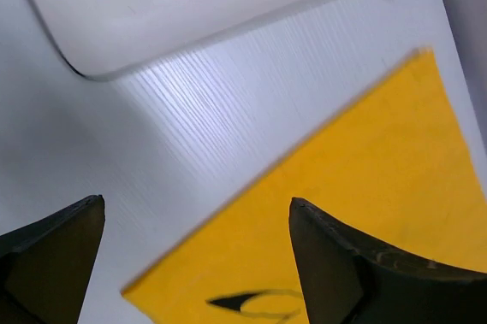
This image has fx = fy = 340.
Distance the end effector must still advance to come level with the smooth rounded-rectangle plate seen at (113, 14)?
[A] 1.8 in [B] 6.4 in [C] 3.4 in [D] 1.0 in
B
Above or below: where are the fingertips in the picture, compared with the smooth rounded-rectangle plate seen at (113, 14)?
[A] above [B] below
B
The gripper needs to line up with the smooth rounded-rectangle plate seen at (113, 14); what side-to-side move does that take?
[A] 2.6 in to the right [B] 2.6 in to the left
B
